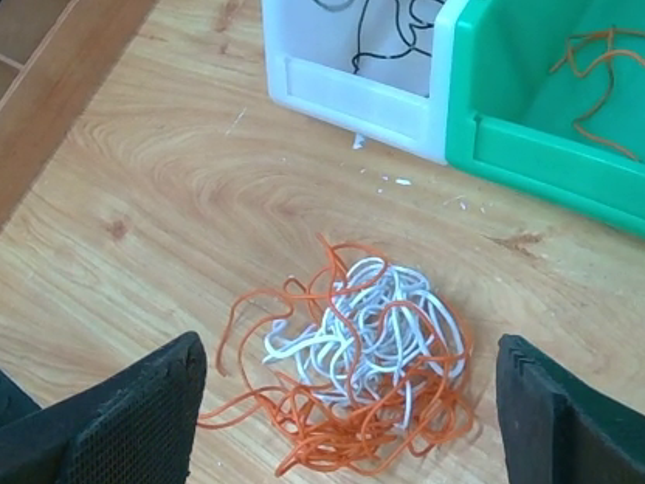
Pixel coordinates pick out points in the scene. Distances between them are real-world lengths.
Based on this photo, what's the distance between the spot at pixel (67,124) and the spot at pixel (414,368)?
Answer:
Just about 359 millimetres.
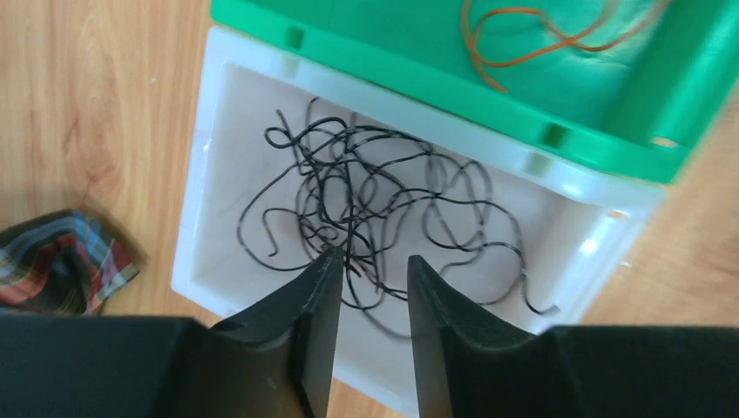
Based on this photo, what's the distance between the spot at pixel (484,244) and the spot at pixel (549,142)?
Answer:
Just about 100 millimetres.
